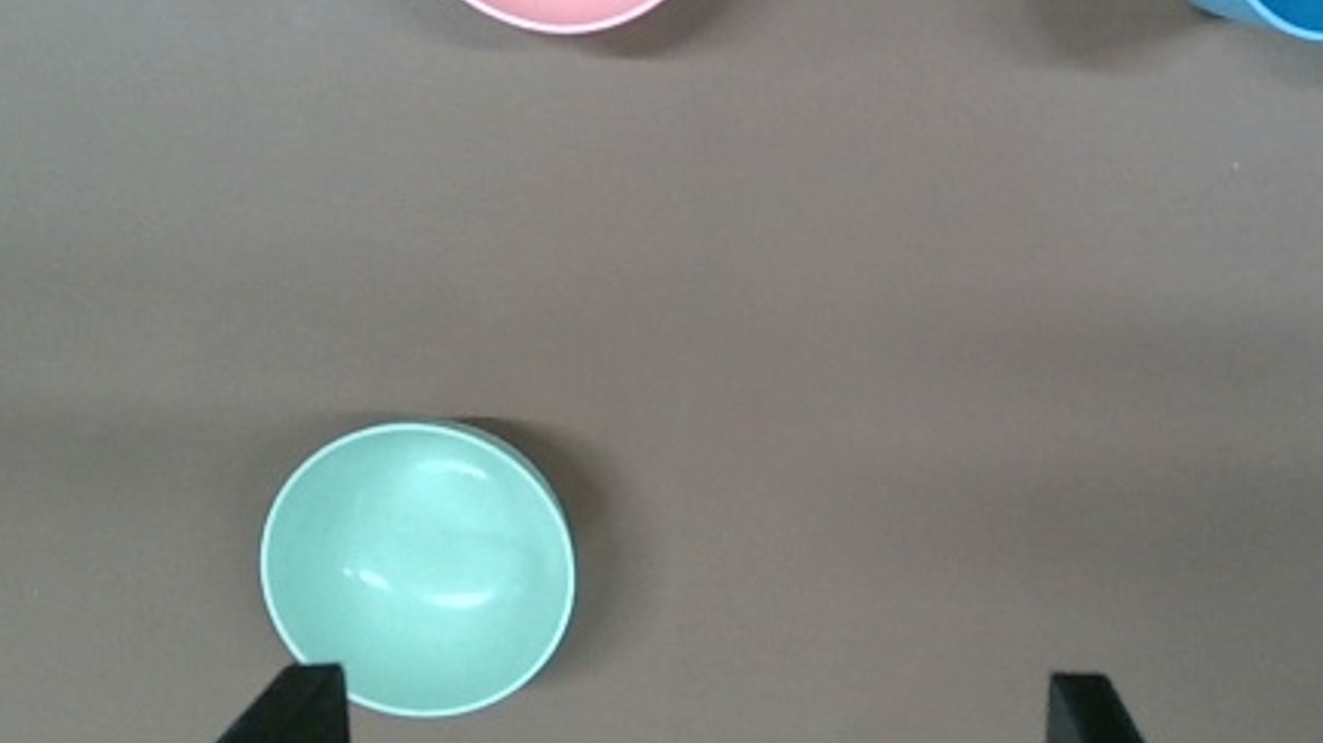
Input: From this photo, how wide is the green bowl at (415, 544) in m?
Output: The width of the green bowl at (415, 544) is 0.133 metres.
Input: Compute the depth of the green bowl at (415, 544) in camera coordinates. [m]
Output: The green bowl at (415, 544) sits 0.557 metres from the camera.
